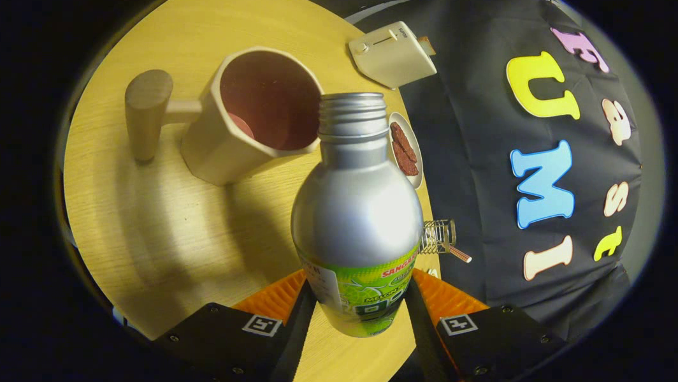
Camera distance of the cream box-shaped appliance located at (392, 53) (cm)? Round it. 35 centimeters.
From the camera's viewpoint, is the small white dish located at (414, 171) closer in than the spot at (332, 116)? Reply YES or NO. NO.
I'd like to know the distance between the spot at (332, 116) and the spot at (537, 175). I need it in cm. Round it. 78 centimeters.
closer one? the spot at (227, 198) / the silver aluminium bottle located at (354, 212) The silver aluminium bottle located at (354, 212).
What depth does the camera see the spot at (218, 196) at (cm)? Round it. 18 centimeters.
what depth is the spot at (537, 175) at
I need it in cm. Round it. 47 centimeters.
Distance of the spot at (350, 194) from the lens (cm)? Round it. 8 centimeters.
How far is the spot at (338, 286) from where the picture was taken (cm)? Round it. 9 centimeters.
